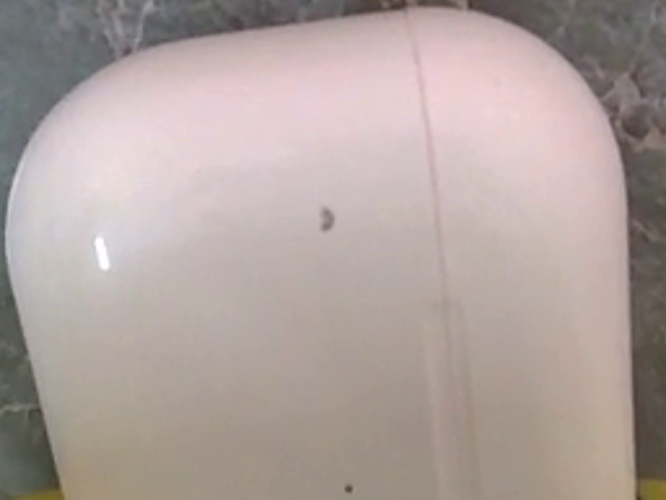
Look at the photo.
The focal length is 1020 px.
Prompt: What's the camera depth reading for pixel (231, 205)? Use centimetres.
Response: Roughly 6.8 cm

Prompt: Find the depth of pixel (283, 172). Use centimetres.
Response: Roughly 6.7 cm

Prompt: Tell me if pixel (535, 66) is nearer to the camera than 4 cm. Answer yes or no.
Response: No

